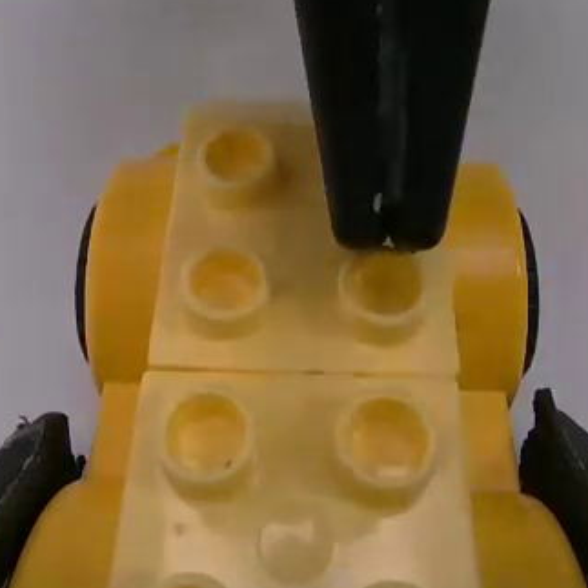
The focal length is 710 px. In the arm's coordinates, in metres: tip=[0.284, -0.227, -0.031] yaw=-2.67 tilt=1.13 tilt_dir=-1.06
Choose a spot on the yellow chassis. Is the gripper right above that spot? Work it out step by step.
Yellow chassis: at (303, 399)
Where the gripper would land: (285, 457)
Gap right in the picture ≈ 0.004 m
Gap up in the picture ≈ -0.005 m, ignoring height (the point only appears above the landing spot because of the viewpoint)
Picture right, in the arm's axes = (cos(yaw), sin(yaw)) = (cos(-2.67), sin(-2.67)) = (-0.891, -0.454)
Picture up, in the arm's axes = (-sin(yaw), cos(yaw)) = (0.454, -0.891)
Move = gap right * picture right + gap up * picture up = 0.004 * (-0.891, -0.454) + (-0.005) * (0.454, -0.891) = (-0.006, 0.003) m
New position = tip + move = (0.284, -0.227) + (-0.006, 0.003) = (0.278, -0.224) m
Distance to move = sqrt((-0.006)^2 + 0.003^2) = 0.007 m
Lined up (within 0.02 m)? 0.007 < 0.02, so yes
